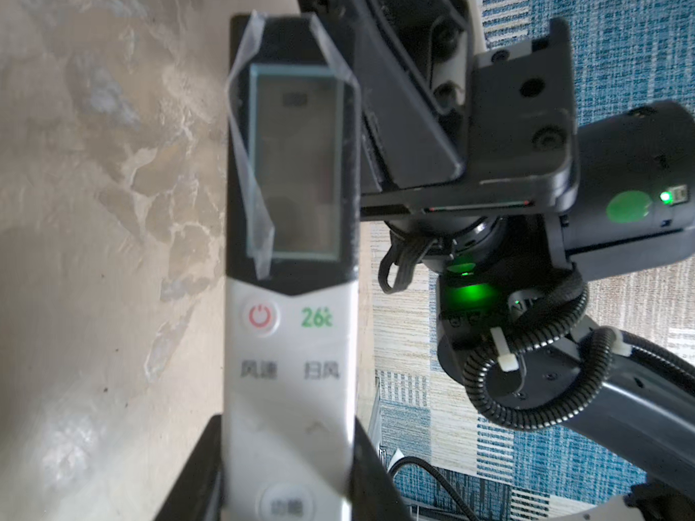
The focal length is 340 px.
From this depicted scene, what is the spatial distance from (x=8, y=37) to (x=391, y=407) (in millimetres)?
812

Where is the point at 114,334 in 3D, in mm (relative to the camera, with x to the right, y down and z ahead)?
(-79, 24, 104)

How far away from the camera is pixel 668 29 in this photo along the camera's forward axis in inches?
21.00

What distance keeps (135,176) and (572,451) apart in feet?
2.76

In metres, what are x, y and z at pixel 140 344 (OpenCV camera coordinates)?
(-0.077, 0.029, 0.116)

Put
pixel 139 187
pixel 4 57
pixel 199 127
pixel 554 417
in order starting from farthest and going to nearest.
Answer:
1. pixel 554 417
2. pixel 199 127
3. pixel 139 187
4. pixel 4 57

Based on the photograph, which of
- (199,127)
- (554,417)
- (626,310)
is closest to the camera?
(199,127)

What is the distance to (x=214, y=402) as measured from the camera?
0.17 metres

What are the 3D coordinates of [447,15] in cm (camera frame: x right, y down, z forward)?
(3.2, -7.6, 11.6)

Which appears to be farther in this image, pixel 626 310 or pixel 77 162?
pixel 626 310

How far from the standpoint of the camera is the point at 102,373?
0.10m

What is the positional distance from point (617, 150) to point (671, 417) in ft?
0.51

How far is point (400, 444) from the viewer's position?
0.81 metres

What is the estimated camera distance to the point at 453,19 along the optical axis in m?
0.12

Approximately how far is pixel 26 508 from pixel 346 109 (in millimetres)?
125

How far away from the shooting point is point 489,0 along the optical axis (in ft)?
1.84

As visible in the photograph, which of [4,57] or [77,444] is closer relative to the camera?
[4,57]

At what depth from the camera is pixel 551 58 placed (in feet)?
0.40

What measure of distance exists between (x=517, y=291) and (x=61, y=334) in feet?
0.69

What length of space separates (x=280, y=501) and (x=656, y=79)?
70.3 cm

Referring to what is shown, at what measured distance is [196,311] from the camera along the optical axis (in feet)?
0.49

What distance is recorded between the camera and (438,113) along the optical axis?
4.06 inches
